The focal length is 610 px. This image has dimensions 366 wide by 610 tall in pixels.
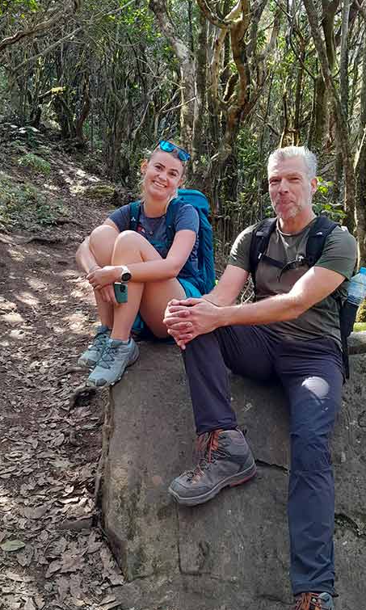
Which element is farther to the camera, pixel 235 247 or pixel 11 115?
pixel 11 115

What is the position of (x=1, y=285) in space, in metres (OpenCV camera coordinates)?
(-2.35, -0.25, 7.87)

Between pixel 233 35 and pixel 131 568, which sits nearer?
pixel 131 568

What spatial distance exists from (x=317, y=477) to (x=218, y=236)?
820 centimetres

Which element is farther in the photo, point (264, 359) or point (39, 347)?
point (39, 347)

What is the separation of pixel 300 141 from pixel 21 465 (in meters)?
8.23

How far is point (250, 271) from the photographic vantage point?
3806 millimetres

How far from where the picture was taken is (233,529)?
3.24 meters

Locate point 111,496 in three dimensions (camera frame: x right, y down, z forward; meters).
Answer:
(-0.40, 1.06, 3.40)

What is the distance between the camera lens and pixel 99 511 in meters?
3.56

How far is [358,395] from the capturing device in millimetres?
3801

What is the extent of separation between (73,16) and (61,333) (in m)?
11.2

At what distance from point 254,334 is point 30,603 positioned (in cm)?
184

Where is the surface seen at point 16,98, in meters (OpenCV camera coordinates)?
(-5.33, -6.60, 19.45)

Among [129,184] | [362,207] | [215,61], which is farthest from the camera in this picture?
[129,184]

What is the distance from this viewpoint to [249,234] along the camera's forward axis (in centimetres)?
374

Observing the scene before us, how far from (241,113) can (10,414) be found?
6278 millimetres

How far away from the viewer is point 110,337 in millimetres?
3960

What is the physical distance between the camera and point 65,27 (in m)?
17.5

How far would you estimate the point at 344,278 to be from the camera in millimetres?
3364

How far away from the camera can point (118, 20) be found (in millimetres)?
16126

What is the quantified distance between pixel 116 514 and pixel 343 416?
145cm

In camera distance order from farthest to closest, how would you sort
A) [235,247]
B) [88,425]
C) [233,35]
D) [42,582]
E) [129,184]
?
[129,184] > [233,35] > [88,425] > [235,247] > [42,582]
